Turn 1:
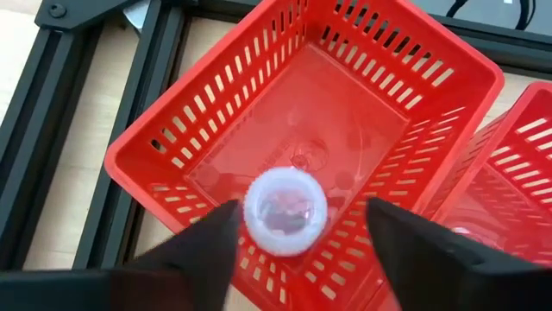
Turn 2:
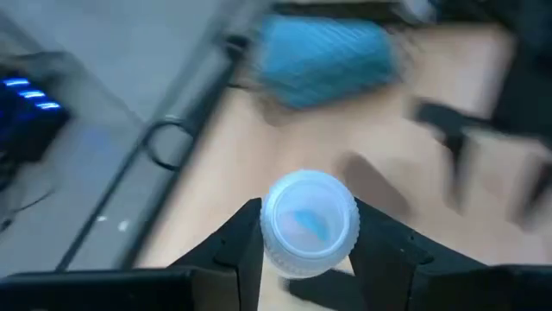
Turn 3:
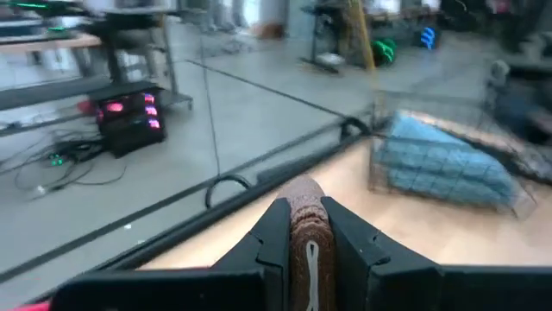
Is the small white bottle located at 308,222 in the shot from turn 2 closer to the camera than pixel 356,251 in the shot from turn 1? Yes
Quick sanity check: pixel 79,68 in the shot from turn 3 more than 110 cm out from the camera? Yes
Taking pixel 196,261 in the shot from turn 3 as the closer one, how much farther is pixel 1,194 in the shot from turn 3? About 136.1 cm
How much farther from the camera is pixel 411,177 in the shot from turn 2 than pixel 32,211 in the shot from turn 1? 21.8 cm
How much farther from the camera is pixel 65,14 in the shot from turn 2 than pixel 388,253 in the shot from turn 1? 281.8 cm
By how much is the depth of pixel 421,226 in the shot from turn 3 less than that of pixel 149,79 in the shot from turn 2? 158.5 cm
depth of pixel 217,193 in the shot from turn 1 About 16.3 cm
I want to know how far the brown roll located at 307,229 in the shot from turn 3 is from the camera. About 8.1 cm
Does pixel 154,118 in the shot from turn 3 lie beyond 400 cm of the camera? No
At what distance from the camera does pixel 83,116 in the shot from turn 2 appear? About 199.0 cm
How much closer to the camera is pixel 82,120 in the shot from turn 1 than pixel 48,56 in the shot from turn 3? 211.3 cm
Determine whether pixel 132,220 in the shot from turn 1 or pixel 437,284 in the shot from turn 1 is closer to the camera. Pixel 437,284 in the shot from turn 1
